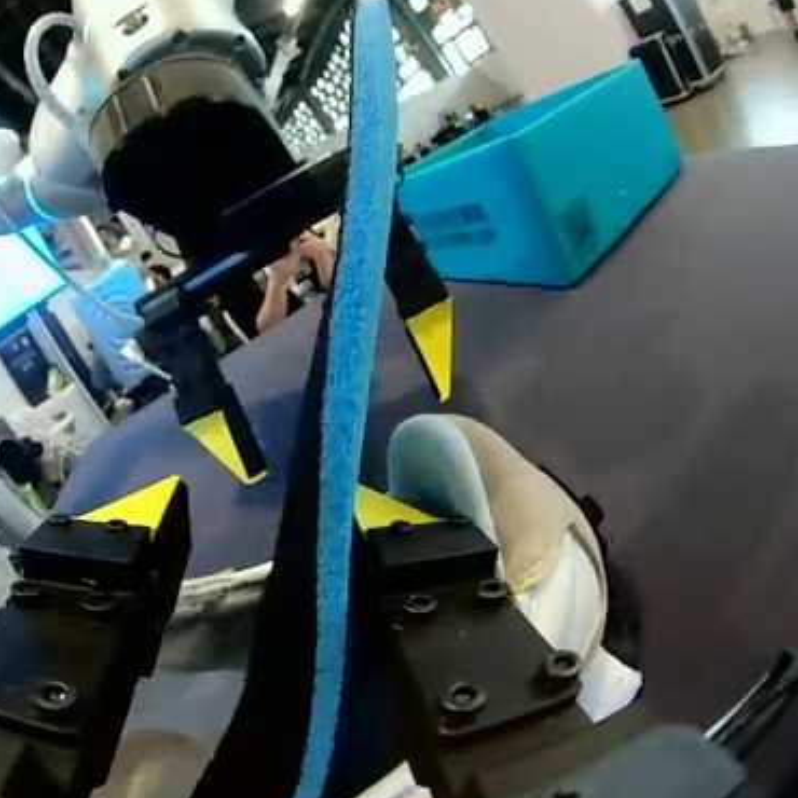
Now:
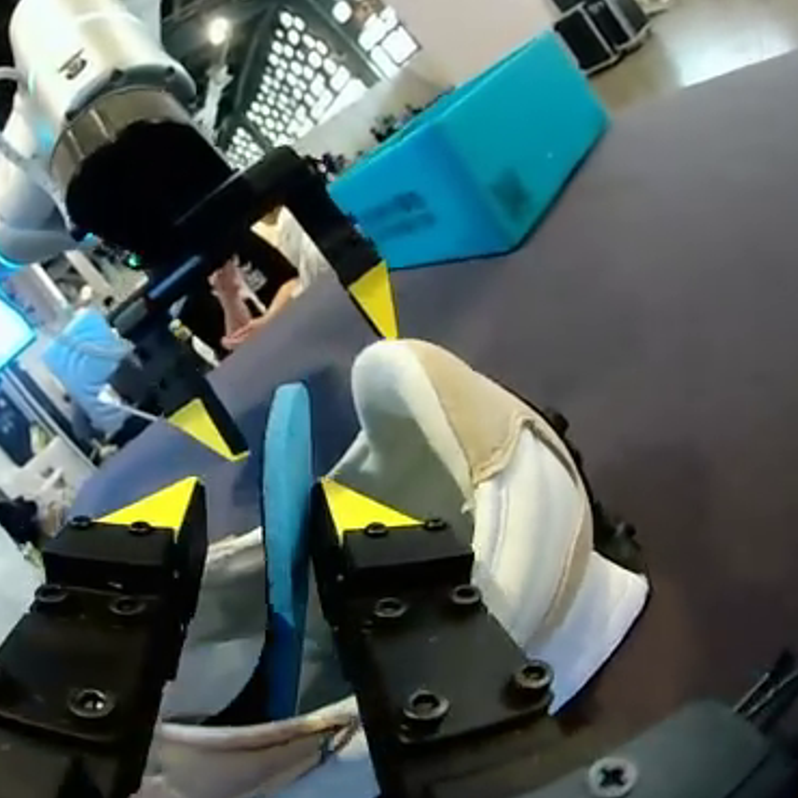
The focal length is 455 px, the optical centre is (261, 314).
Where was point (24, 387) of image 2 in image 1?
[49, 330]
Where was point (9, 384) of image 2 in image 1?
[35, 324]
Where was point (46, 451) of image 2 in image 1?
[61, 396]
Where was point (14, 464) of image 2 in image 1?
[27, 404]
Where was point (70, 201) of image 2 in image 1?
[106, 176]
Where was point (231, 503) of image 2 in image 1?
[234, 505]
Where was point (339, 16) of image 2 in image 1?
[415, 5]
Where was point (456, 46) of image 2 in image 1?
[528, 53]
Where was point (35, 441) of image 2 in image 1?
[52, 383]
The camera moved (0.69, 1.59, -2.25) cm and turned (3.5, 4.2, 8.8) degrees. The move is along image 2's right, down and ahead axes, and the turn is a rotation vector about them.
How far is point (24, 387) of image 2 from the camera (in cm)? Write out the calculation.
In image 1: (49, 330)
Lens distortion: too large to triangulate
Depth by eye ~ 398.9 cm
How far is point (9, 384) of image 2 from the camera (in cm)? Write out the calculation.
In image 1: (35, 324)
Lens distortion: too large to triangulate
Depth by eye ~ 421.2 cm
